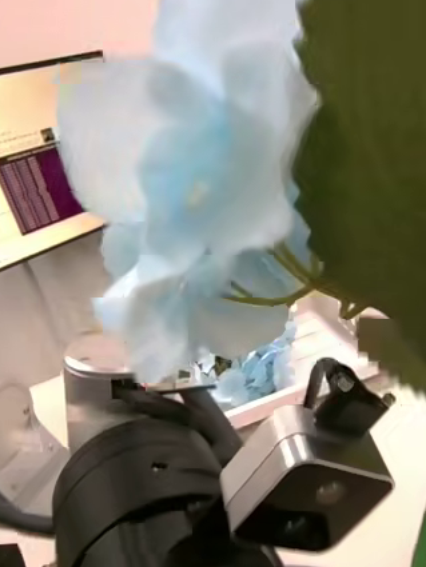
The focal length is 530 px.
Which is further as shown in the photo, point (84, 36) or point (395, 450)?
point (84, 36)

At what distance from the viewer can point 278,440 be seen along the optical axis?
15.8 cm

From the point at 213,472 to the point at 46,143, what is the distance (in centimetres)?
191.3

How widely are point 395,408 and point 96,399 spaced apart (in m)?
0.43

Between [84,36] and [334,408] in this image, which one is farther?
[84,36]

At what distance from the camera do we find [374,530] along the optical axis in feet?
1.49

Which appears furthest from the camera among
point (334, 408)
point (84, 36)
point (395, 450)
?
point (84, 36)

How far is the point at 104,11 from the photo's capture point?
201.3cm

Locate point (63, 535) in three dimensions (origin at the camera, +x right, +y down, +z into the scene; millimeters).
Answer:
(-62, 105, 217)

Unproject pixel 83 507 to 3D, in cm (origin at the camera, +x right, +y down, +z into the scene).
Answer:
(-5.3, 9.3, 21.6)

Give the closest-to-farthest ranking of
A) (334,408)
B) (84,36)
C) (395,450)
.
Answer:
(334,408), (395,450), (84,36)

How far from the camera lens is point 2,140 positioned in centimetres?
184.8

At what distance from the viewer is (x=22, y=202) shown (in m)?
1.92

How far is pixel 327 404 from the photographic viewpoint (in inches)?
6.48

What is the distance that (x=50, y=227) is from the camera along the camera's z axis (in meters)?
2.00

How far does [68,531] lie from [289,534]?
0.10 m

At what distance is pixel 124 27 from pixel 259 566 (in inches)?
85.46

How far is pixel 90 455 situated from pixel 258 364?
441 mm

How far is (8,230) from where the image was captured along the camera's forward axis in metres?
1.91

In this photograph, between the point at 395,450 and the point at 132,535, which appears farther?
the point at 395,450

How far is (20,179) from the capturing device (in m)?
1.91

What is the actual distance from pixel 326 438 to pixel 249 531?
0.04 metres

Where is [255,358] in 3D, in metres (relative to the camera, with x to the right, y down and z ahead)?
(0.055, 0.096, 0.669)
